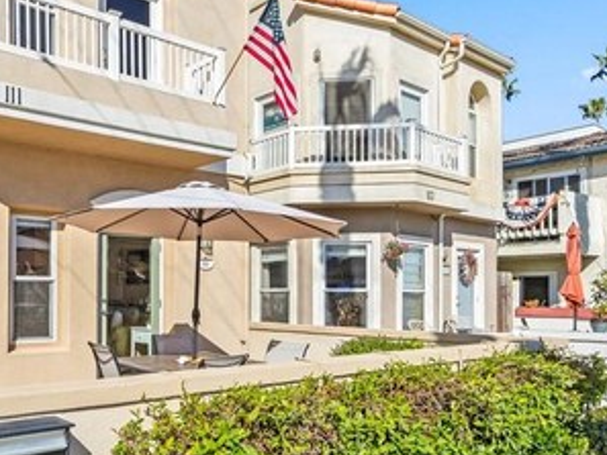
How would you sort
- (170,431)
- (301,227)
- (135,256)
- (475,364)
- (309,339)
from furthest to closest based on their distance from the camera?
(309,339), (135,256), (301,227), (475,364), (170,431)

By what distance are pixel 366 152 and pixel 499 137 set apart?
18.1 ft

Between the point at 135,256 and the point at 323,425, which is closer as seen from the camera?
the point at 323,425

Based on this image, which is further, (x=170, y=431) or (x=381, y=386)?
(x=381, y=386)

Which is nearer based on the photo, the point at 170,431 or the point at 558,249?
the point at 170,431

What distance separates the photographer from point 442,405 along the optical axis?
5445mm

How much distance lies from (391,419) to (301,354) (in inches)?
142

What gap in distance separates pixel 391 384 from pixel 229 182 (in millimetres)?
7322

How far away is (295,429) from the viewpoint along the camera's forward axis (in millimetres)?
4200

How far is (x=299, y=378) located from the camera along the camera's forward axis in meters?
4.98

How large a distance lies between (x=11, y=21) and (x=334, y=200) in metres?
7.90

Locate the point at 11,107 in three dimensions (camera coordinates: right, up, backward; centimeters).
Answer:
(-355, 146, -708)

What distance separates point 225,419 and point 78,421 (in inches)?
36.6

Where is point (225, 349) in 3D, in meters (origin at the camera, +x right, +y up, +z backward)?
(-1.45, -2.23, -11.08)

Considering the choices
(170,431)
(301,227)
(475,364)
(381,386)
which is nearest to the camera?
(170,431)

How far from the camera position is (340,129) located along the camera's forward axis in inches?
556

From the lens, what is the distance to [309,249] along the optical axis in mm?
14351

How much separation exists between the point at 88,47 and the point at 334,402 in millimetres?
6405

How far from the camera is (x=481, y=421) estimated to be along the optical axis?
5.73 m

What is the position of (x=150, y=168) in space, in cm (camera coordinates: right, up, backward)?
(-250, 95, -973)

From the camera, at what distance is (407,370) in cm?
567

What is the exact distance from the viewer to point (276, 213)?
6.86 m

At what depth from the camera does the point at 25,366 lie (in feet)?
25.9
